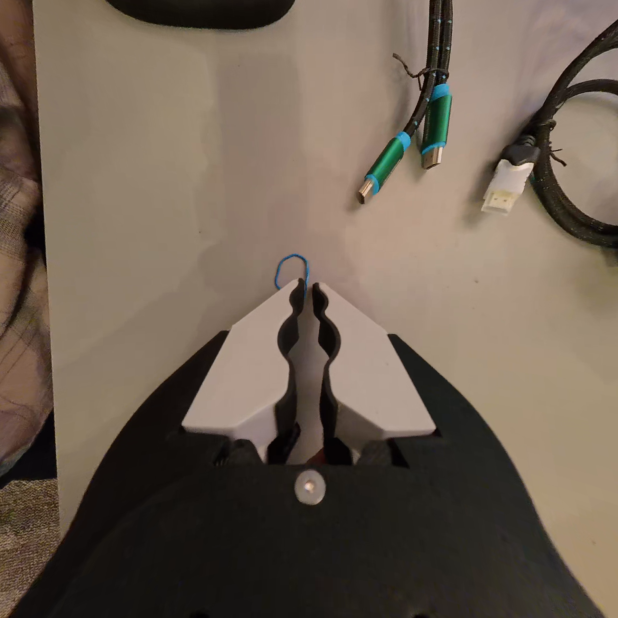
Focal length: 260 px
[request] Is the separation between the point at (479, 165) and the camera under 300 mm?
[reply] Yes
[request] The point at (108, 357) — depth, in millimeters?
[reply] 138 mm
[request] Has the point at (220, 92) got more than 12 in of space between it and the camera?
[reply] No
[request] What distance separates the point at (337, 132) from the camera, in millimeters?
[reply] 165 mm
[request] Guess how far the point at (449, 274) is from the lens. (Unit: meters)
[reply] 0.170 m
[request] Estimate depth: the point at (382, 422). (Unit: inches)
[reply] 2.6 in
